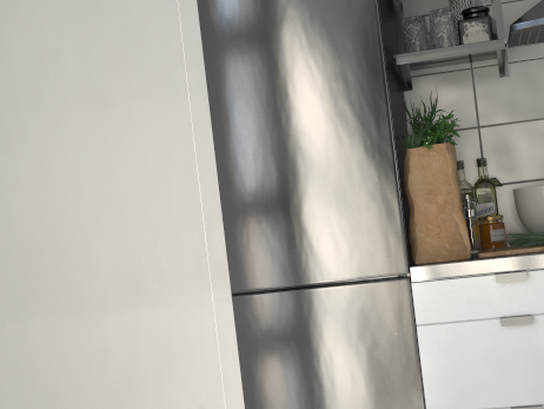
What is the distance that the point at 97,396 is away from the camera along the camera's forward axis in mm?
749

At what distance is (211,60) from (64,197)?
2196 mm

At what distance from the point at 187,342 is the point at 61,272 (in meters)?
0.29

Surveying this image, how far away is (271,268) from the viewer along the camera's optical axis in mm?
2858

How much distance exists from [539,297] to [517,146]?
30.6 inches

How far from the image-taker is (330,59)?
2.82 metres

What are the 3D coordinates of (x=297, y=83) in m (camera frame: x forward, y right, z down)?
(2.84, 0.07, -0.33)

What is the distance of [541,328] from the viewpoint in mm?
2741

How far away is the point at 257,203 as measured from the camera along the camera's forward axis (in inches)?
113

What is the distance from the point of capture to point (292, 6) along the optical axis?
284 cm

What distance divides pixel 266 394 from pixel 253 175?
1.98ft

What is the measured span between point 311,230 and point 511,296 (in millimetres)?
555

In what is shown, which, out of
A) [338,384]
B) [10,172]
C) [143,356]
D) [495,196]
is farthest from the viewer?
[495,196]

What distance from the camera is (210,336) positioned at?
1061mm

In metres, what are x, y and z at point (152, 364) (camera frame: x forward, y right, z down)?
(0.88, -0.10, 0.14)

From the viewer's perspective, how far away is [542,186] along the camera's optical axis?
311 centimetres

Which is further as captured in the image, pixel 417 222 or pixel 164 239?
pixel 417 222

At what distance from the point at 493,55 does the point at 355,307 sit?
1015 millimetres

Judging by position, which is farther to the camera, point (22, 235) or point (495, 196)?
point (495, 196)

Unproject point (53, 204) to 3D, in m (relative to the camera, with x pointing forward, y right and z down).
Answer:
(0.71, -0.15, 0.00)

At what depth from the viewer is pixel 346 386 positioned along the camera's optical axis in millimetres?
2820

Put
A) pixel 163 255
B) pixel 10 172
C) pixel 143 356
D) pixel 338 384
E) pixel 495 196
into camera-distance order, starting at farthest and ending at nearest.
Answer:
pixel 495 196 > pixel 338 384 > pixel 163 255 > pixel 143 356 > pixel 10 172

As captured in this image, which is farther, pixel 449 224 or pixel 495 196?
pixel 495 196
